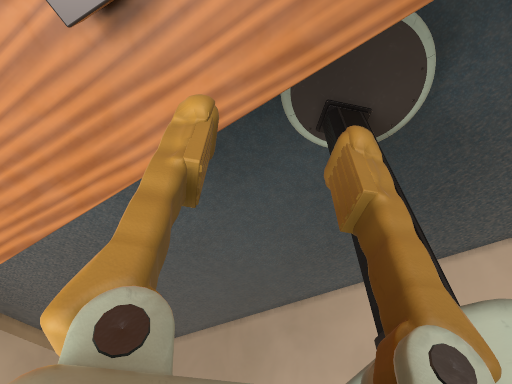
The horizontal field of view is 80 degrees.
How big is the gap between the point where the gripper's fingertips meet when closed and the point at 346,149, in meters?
0.030

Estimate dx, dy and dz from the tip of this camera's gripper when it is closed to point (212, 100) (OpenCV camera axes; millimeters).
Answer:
(-25, -14, -15)

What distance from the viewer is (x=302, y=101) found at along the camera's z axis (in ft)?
2.923

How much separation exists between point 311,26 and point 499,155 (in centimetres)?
135.4

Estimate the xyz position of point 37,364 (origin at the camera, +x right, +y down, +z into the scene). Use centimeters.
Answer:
(-164.7, 130.0, 230.7)

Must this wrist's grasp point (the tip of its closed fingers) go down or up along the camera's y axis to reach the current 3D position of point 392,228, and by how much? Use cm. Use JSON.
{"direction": "down", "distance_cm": 3.3}

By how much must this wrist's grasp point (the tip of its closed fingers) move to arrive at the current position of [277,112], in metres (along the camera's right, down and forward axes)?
(0.071, -0.273, 0.999)

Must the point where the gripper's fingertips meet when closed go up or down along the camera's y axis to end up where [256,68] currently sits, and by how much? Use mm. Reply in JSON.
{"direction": "up", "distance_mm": 85}

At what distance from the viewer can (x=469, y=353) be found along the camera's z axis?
6.4 cm

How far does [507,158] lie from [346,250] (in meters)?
0.807

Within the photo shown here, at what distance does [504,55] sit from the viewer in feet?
3.211

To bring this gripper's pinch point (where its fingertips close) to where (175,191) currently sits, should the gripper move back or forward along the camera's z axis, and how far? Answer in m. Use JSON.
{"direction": "back", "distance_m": 0.044}

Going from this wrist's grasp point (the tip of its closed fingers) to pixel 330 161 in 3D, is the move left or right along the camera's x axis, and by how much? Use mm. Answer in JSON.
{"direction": "right", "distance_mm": 24}

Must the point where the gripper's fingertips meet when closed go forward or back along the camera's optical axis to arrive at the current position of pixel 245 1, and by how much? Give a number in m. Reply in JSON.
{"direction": "forward", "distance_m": 0.098}

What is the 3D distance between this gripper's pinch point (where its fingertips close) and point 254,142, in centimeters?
110.1

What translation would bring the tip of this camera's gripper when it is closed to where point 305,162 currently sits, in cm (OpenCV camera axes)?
(19.8, -10.2, 114.3)

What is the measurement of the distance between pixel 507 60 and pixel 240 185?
1.039 m

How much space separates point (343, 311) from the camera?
178.4 centimetres

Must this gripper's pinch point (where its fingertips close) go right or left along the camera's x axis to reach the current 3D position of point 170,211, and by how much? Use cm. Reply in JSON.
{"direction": "left", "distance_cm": 3.2}

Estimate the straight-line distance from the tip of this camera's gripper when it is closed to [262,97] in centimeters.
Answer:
16.1
